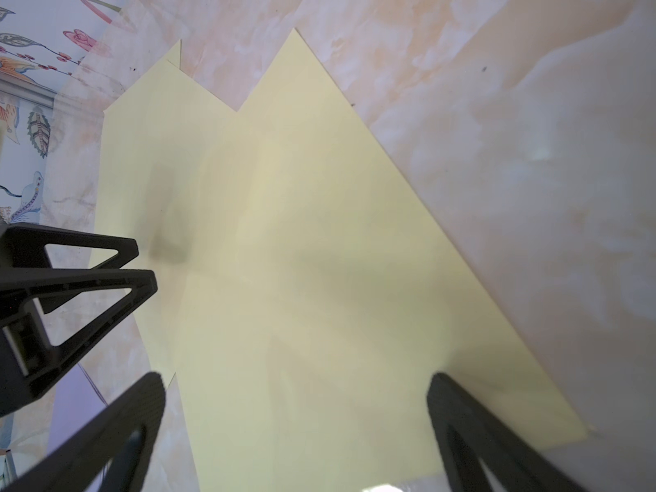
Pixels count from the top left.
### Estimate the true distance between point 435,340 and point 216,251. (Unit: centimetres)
roughly 13.6 cm

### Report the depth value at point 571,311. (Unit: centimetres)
roughly 8.6 cm

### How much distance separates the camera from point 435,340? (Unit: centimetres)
roughly 10.4 cm

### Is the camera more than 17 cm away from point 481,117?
nope

